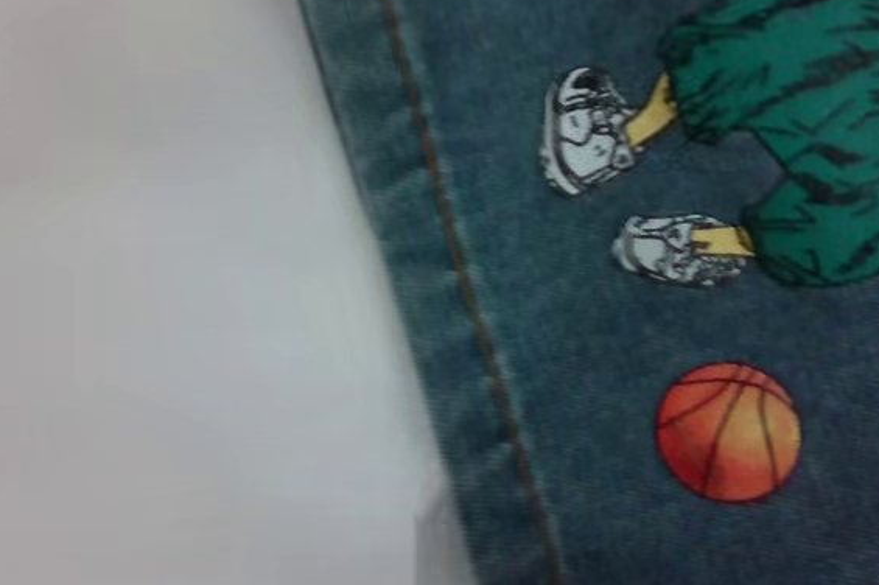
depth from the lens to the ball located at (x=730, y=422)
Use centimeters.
19.0
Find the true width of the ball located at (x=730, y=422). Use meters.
0.027
